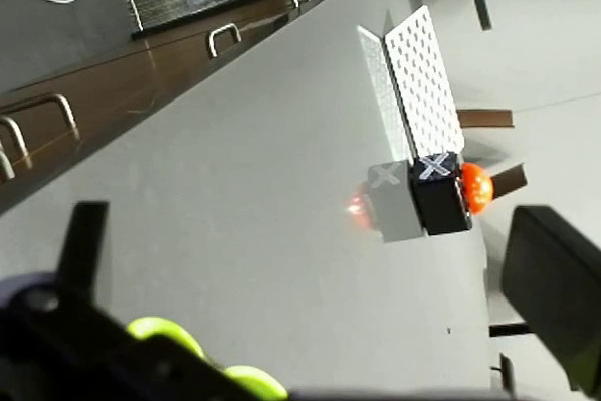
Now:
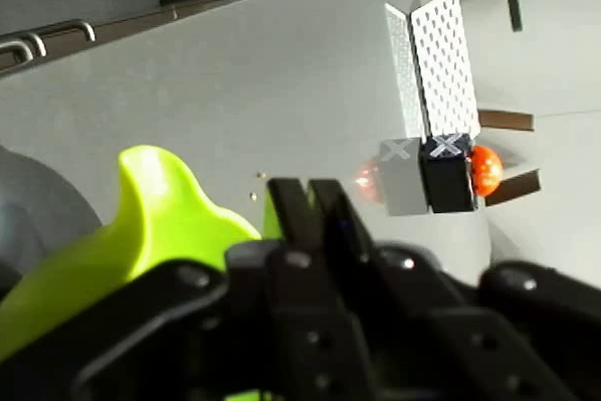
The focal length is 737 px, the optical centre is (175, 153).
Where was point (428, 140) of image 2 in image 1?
[415, 162]
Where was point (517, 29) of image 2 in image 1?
[486, 28]
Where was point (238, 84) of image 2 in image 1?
[225, 160]
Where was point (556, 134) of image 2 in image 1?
[537, 126]
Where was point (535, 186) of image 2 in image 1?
[521, 181]
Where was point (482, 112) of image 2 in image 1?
[462, 114]
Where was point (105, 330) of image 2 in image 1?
on the gripper
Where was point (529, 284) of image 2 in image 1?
on the gripper
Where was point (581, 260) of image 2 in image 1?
hidden
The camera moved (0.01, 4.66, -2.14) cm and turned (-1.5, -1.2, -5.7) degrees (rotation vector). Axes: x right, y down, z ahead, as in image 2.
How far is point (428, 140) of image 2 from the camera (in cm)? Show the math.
In image 1: (415, 162)
Lens distortion: small
With the camera's turn undone = (415, 162) rotated by (1.5, 1.2, 5.7) degrees = (431, 167)
Disparity in y = 167 - 140 = 27 px
Pixels from centre = 167 - 153 = 14 px
Depth = (focal length · move down - pixels from centre · move ahead) / disparity = (737 · 4.66 - 14 · (-2.14)) / 27 = (3434.42 - (-29.96)) / 27 = 3464.38 / 27 = 128.3 cm
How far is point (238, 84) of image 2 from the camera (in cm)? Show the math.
In image 1: (225, 160)
Lens distortion: small
With the camera's turn undone = (225, 160) rotated by (1.5, 1.2, 5.7) degrees = (241, 146)
Disparity in y = 146 - 84 = 62 px
Pixels from centre = 146 - 153 = -7 px
Depth = (focal length · move down - pixels from centre · move ahead) / disparity = (737 · 4.66 - (-7) · (-2.14)) / 62 = (3434.42 - 14.98) / 62 = 3419.44 / 62 = 55.2 cm
